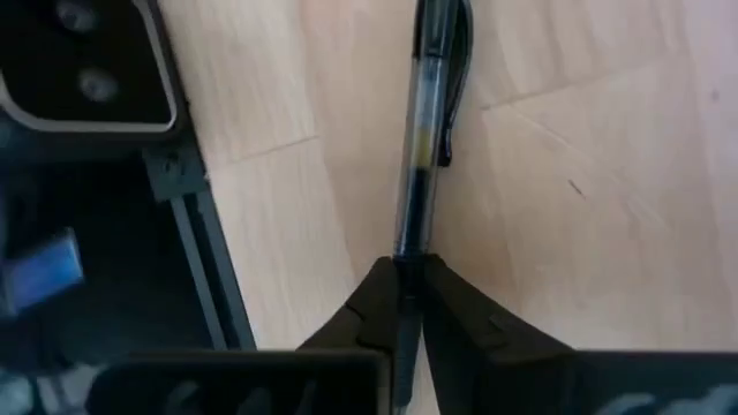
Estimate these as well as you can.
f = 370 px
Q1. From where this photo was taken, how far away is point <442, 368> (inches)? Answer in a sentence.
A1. Point <442, 368> is at a depth of 3 inches.

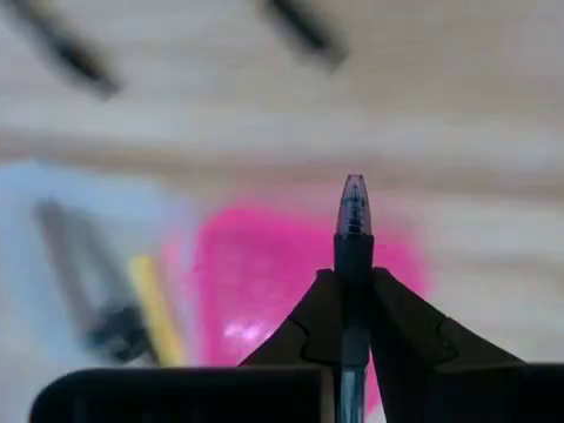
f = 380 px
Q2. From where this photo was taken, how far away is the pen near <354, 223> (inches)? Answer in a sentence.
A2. The pen near <354, 223> is at a depth of 4 inches.

